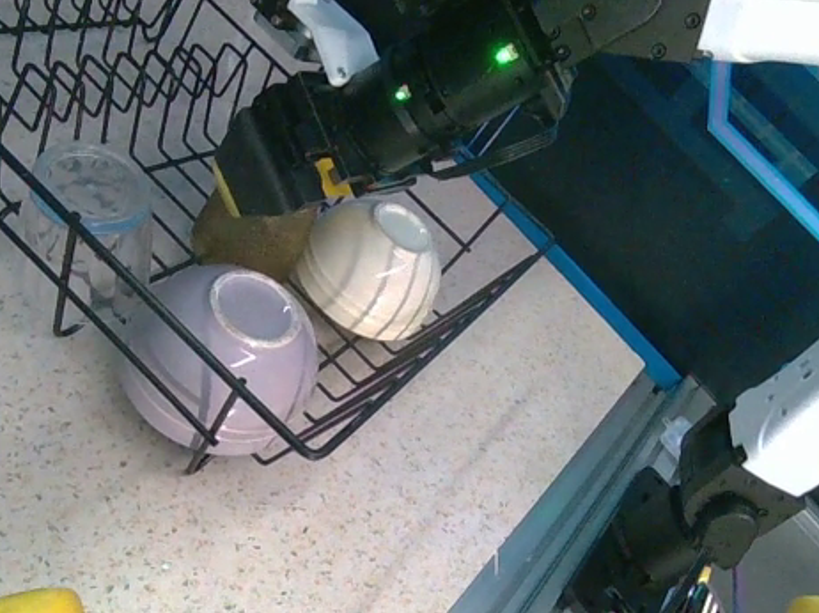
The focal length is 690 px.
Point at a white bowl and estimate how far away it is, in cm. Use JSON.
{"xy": [367, 268], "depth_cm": 47.8}
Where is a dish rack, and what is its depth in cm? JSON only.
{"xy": [20, 55], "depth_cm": 51.1}
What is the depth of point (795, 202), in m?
0.691
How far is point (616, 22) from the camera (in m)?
0.291
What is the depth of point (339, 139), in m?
0.367
